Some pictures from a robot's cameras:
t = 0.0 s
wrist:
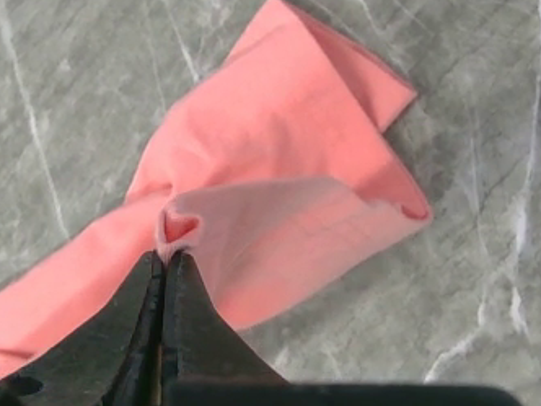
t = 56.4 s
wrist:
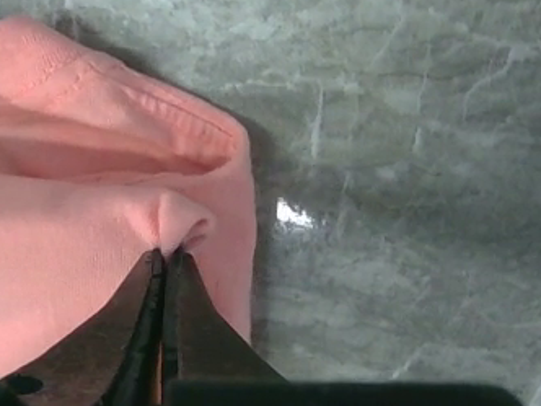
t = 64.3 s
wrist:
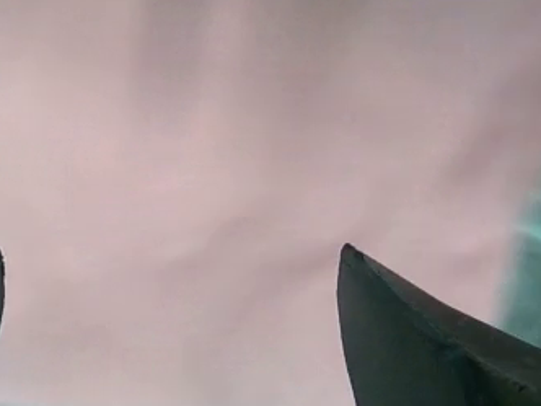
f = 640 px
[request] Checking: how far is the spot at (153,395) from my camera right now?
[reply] Approx. 28.0 cm.
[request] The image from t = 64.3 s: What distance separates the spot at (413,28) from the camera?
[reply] Approx. 23.6 cm.
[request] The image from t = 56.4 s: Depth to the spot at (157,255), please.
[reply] Approx. 14.0 cm.
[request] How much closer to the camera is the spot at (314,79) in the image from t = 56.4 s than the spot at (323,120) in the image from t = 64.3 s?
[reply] 8.4 cm.
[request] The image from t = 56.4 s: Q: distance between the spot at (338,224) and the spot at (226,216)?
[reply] Approx. 3.1 cm.
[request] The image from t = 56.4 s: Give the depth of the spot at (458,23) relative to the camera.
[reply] Approx. 14.8 cm.
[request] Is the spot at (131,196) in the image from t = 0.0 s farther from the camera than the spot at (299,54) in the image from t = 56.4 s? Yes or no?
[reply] Yes.
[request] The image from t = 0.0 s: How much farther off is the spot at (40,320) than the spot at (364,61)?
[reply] Approx. 7.4 cm.
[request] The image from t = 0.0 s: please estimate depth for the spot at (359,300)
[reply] Approx. 34.6 cm.
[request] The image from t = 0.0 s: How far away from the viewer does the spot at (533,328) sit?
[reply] Approx. 32.2 cm.
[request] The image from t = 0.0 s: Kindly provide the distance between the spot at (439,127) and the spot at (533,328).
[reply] Approx. 10.5 cm.
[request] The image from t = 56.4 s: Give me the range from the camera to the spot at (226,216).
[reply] Approx. 16.5 cm.
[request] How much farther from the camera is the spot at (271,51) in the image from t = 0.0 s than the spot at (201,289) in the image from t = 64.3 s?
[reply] 4.9 cm.
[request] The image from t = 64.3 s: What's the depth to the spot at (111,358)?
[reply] Approx. 27.3 cm.
